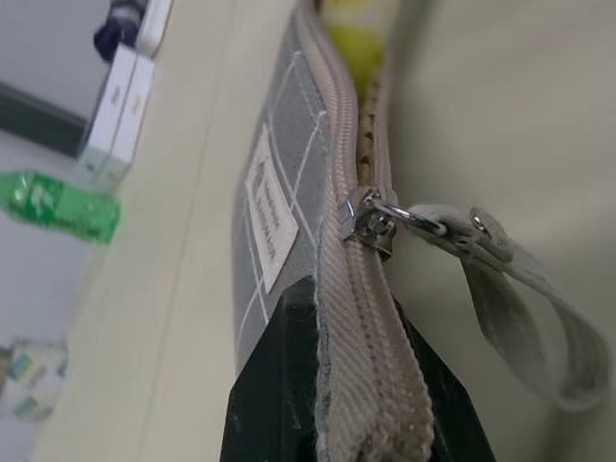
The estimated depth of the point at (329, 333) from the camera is 7 cm.
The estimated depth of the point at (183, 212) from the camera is 34 cm.
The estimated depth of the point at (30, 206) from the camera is 46 cm.
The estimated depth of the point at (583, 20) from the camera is 13 cm.
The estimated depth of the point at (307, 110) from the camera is 13 cm.
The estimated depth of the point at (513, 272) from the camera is 9 cm.
